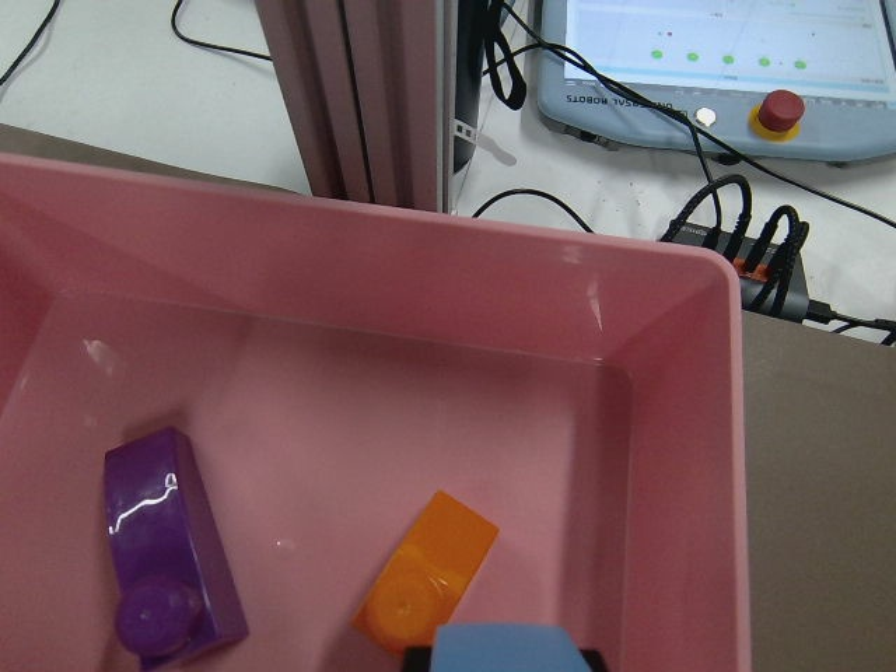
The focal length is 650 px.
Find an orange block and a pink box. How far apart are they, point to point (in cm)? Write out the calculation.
Orange block: pixel (424, 580), depth ≈ 24.8 cm
Pink box: pixel (356, 360), depth ≈ 32.4 cm
Difference across the image ≈ 8.9 cm
Depth difference = 32.4 − 24.8 = 7.6 cm
Distance = √(difference across the image² + depth difference²) = √(8.9² + 7.6²) = 11.7 cm
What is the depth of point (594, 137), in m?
0.51
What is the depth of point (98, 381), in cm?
31.8
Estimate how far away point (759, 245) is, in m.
0.42
